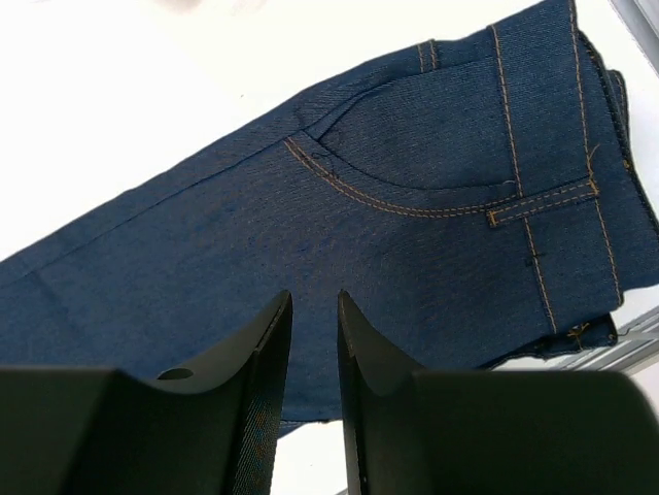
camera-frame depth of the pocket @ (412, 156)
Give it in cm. 23.5cm.
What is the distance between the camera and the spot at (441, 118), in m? 0.225m.
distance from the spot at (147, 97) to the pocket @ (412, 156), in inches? 6.9in.
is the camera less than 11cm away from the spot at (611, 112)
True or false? False.
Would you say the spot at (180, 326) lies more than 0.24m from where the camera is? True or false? True.
